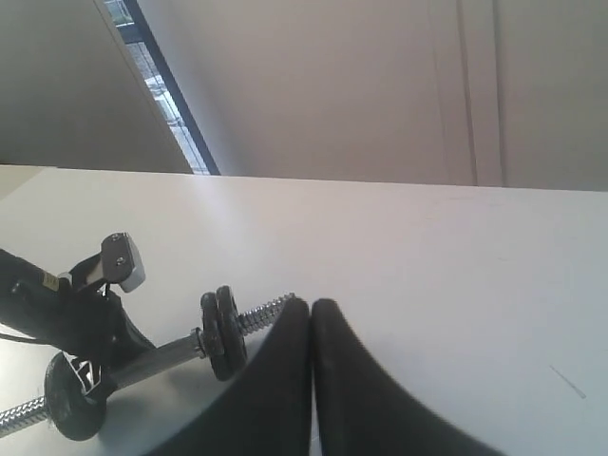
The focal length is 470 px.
the spot at [161, 194] depth (from camera): 89 centimetres
depth separation the spot at [484, 290] to the spot at [53, 93]: 109 centimetres
less depth (the spot at [317, 210] vs the spot at [395, 102]): the spot at [317, 210]
3D dist the spot at [534, 201] to the spot at [484, 290]: 17 centimetres
farther target (the spot at [285, 154], the spot at [534, 201]): the spot at [285, 154]
distance the spot at [395, 102] to the spot at [317, 210]: 44 centimetres
